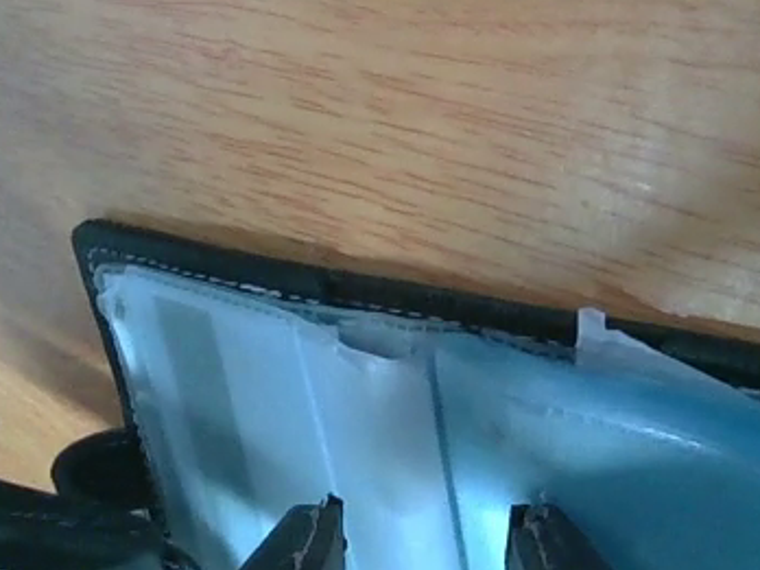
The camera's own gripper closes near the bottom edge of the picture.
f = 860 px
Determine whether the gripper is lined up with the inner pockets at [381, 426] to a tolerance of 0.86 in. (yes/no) yes
